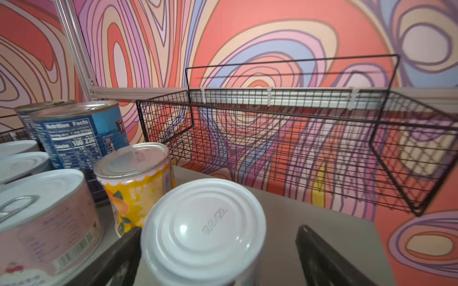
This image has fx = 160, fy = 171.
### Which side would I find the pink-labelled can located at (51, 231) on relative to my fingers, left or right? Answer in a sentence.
To line up with the pink-labelled can located at (51, 231), the gripper must shift left.

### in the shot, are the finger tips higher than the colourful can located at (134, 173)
No.

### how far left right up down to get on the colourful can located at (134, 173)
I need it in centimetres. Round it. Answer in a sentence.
To point right at the colourful can located at (134, 173), I need to shift 7 cm left and 1 cm up.

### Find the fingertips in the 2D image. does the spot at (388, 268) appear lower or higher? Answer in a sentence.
In the 2D image, the spot at (388, 268) appears lower than the fingertips.

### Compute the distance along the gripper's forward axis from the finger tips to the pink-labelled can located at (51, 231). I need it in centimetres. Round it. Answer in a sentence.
Measured along the approach axis, the fingertips are short of the pink-labelled can located at (51, 231) by 2 cm.

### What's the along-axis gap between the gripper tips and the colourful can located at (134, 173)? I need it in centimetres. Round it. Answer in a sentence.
Counting only the direction the gripper points, the colourful can located at (134, 173) is ahead of the jaw tips by 4 cm.

